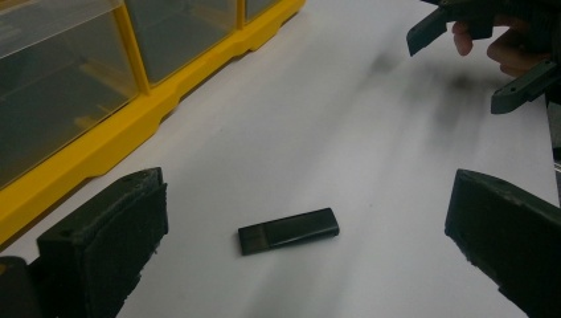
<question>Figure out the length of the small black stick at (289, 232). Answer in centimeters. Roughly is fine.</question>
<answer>close to 6 centimeters</answer>
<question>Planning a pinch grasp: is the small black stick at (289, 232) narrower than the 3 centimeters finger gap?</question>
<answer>yes</answer>
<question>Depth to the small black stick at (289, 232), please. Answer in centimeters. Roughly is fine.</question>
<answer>About 17 centimeters.</answer>
